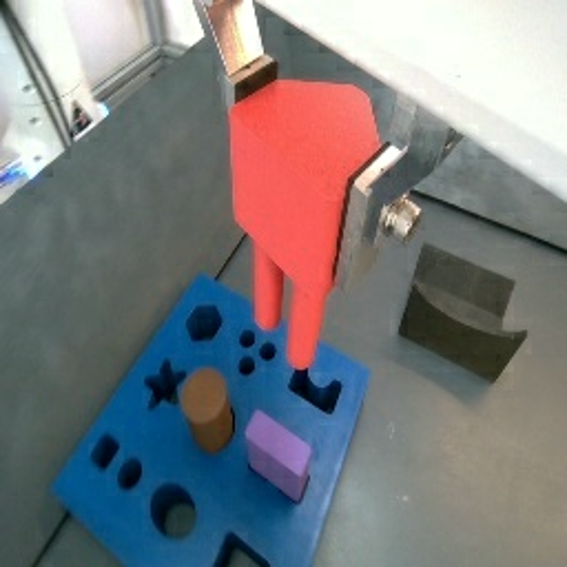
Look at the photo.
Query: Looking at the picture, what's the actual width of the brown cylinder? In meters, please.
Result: 0.037 m
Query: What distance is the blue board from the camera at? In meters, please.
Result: 0.344 m
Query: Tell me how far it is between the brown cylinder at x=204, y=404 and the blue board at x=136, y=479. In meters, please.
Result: 0.113 m
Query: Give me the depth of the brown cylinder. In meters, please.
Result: 0.300 m
